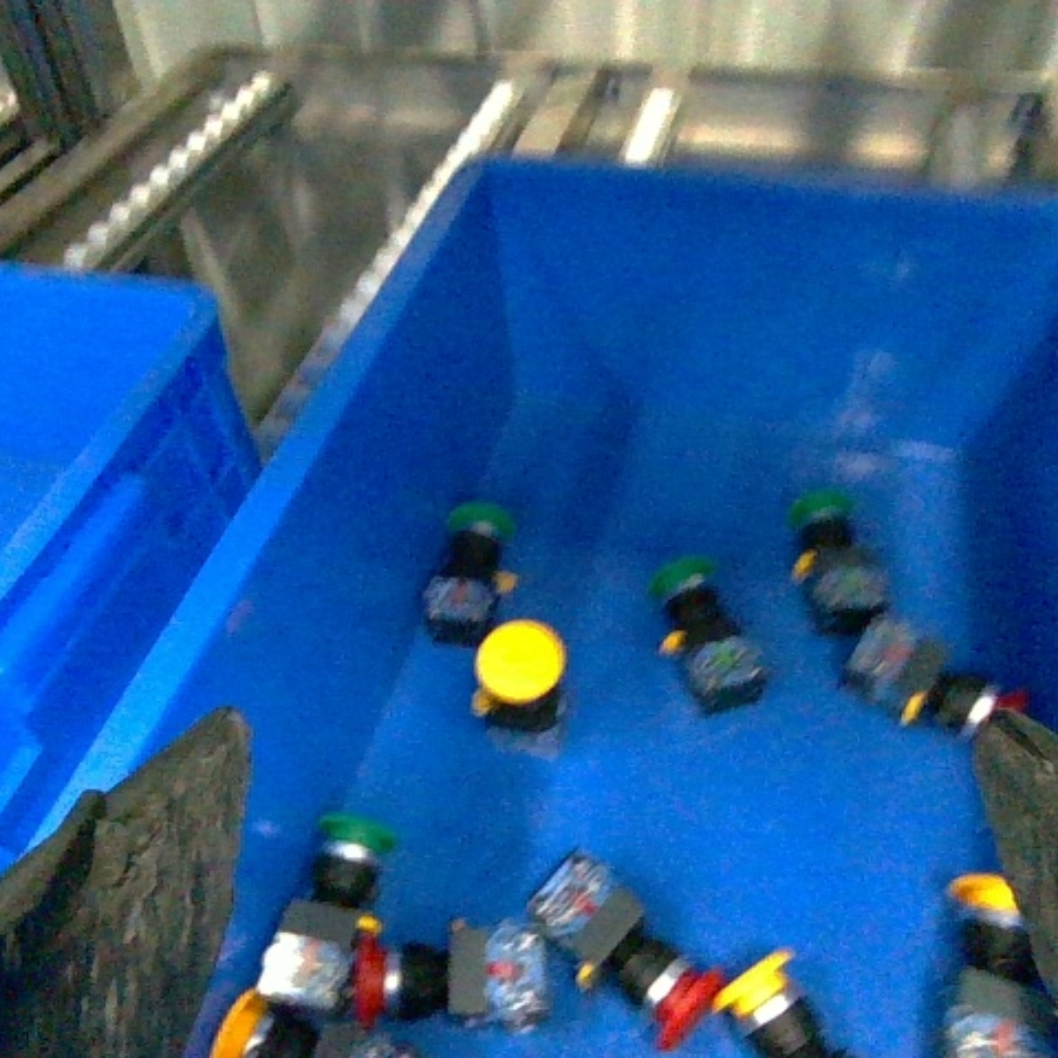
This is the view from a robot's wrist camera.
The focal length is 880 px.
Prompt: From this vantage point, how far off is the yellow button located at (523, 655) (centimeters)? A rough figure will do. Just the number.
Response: 40

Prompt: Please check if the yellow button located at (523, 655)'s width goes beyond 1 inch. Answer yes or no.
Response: Yes

